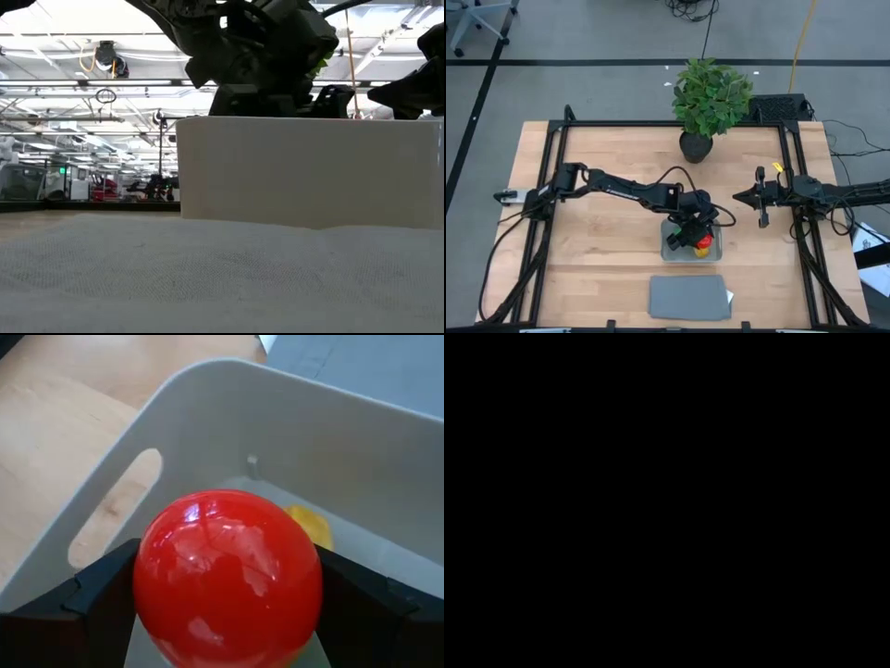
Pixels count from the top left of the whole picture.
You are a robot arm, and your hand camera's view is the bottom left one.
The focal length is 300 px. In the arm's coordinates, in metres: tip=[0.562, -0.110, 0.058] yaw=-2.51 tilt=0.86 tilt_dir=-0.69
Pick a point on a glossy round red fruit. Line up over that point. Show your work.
Glossy round red fruit: pixel (226, 577)
Spot straight below the gripper: (223, 555)
Gap right in the image ≈ 0.007 m
Gap up in the image ≈ -0.016 m
Image right, in the arm's axes = (cos(yaw), sin(yaw)) = (cos(-2.51), sin(-2.51)) = (-0.807, -0.590)
Image up, in the arm's axes = (-sin(yaw), cos(yaw)) = (0.590, -0.807)
Move = gap right × image right + gap up × image up = 0.007 × (-0.807, -0.590) + (-0.016) × (0.590, -0.807) = (-0.015, 0.009) m
Goal = tip + move = (0.562, -0.110) + (-0.015, 0.009) = (0.547, -0.101) m
Length of the move = √((-0.015)² + 0.009²) = 0.017 m
Already lined up (within 0.02 m)? 0.017 < 0.02, so yes
